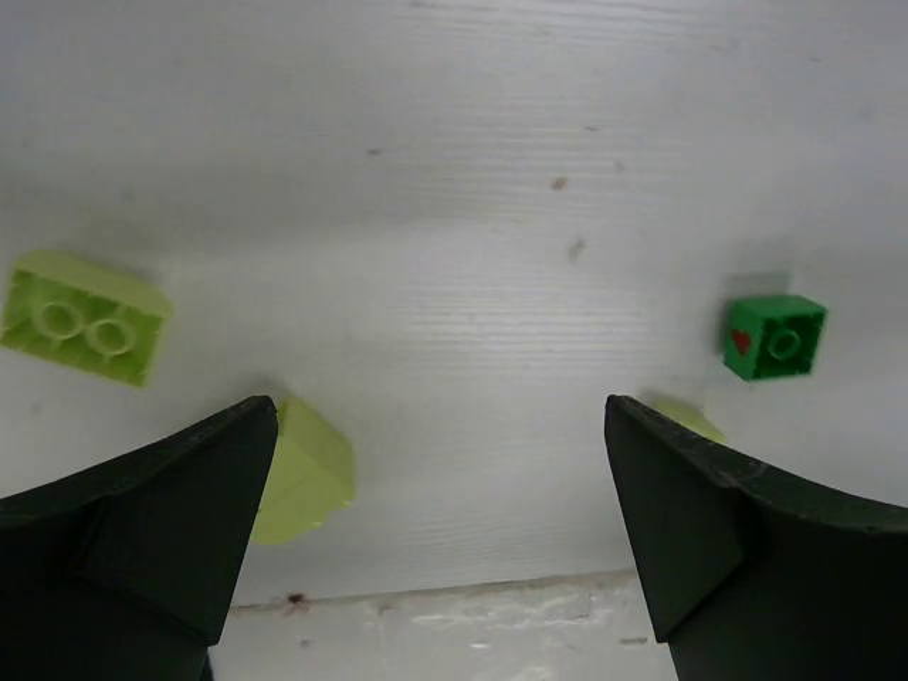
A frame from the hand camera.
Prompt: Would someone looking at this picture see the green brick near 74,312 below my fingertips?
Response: no

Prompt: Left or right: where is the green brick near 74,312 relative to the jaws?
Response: left

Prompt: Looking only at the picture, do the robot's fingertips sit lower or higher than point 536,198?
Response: lower

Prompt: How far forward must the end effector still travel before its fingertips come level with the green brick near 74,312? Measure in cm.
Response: 4.2

